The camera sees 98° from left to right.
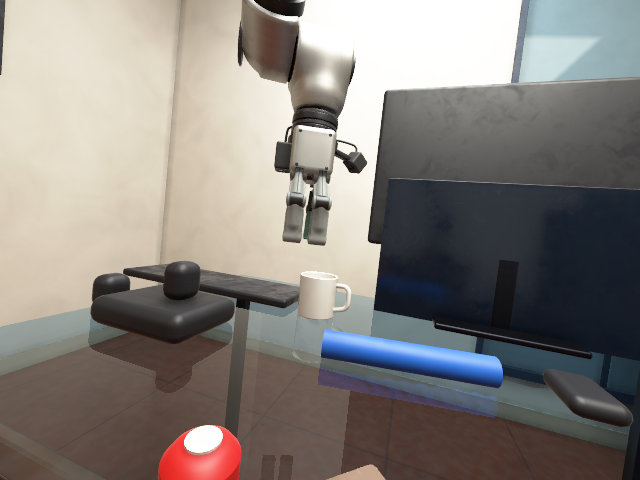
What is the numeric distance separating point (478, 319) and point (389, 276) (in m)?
0.232

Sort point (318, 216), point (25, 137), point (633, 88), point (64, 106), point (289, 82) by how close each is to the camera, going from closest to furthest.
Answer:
point (318, 216) < point (289, 82) < point (633, 88) < point (25, 137) < point (64, 106)

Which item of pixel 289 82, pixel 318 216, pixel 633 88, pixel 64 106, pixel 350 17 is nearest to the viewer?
pixel 318 216

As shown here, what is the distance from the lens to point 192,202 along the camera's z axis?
2.263m

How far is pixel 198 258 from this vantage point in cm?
224.8

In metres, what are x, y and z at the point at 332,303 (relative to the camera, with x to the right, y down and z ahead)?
(0.029, 0.146, 0.642)

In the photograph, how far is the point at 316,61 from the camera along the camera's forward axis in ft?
1.143

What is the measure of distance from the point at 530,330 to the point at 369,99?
1.624m

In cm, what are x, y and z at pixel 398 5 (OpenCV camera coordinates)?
(49.1, -146.8, 175.3)

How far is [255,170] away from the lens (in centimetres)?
208.0

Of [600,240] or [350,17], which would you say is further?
[350,17]

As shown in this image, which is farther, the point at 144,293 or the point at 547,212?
the point at 547,212

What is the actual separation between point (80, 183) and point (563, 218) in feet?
7.720

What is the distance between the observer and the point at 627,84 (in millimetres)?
596

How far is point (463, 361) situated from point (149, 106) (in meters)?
2.576

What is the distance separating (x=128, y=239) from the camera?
6.859ft

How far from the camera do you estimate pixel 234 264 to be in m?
2.143

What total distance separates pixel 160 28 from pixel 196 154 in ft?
3.160

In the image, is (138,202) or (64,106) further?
(138,202)

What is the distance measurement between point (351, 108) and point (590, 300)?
1.637m

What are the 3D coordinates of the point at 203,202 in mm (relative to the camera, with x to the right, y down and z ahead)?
(-927, -299, 2229)

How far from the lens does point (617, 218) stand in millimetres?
599

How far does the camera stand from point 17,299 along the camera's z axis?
60.25 inches
